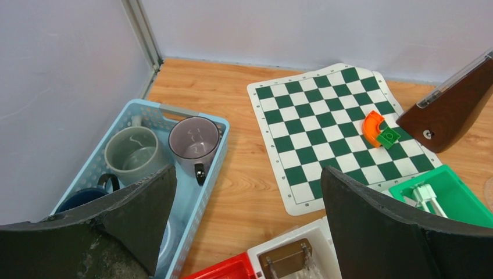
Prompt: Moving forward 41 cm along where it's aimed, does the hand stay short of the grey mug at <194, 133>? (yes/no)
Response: no

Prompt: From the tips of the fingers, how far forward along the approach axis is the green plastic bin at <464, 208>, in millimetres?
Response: 88 mm

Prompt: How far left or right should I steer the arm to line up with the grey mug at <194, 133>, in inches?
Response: left 4.2 in

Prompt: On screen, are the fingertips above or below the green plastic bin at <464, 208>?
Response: above

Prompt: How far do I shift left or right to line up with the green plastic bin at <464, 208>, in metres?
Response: right 0.345 m

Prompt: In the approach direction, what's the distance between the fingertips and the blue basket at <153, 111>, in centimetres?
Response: 27.4 cm

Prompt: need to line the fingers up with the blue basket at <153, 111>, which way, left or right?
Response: left

